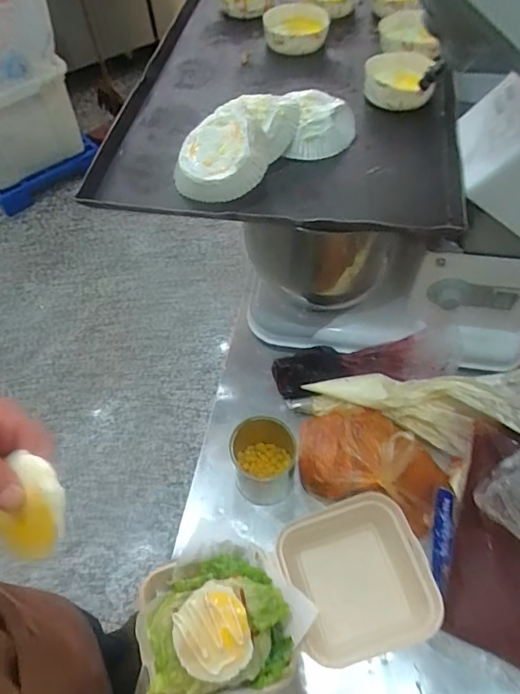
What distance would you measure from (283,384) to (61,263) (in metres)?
1.610

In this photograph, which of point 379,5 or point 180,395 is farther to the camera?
point 180,395

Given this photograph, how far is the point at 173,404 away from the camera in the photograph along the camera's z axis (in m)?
1.570

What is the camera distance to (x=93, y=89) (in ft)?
7.699

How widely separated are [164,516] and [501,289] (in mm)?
1103

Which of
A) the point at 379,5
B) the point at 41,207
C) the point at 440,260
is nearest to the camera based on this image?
the point at 440,260

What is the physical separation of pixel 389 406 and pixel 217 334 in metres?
1.132

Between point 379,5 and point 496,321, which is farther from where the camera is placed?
point 379,5

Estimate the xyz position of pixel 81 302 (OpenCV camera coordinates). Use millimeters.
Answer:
(-668, -165, 1834)

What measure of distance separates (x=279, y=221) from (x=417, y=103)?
0.285 metres

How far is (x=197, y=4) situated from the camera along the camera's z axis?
83.5 centimetres

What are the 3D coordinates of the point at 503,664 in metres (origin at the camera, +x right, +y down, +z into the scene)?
(0.250, 0.326, 0.504)

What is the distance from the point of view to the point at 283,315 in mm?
729

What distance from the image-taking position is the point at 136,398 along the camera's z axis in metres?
1.592

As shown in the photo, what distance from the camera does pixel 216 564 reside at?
1.755 ft

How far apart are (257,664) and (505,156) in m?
0.557

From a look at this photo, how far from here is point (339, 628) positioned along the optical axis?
0.533m

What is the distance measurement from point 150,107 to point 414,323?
0.462 m

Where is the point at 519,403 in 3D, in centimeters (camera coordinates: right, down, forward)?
(29.2, 6.3, 55.3)

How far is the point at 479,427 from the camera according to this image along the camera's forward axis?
594 millimetres

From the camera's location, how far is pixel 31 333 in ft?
5.704

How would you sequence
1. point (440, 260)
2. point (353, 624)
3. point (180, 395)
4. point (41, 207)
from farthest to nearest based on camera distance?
point (41, 207)
point (180, 395)
point (440, 260)
point (353, 624)

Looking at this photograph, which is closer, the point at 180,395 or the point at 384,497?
the point at 384,497
